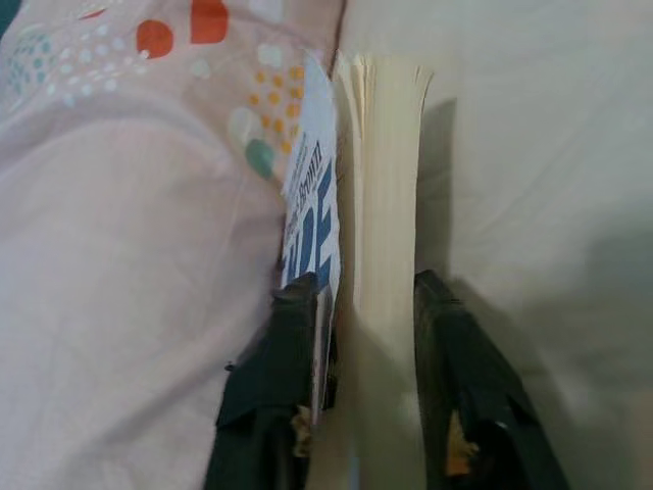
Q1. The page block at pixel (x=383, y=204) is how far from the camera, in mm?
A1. around 105 mm

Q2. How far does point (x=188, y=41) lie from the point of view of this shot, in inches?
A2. around 10.0 in

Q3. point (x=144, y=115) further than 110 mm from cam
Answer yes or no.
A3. yes

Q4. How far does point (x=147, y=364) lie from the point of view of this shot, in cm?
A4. around 19.4 cm

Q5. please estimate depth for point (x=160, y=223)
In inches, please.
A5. around 8.5 in

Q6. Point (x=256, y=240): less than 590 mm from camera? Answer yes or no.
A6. yes

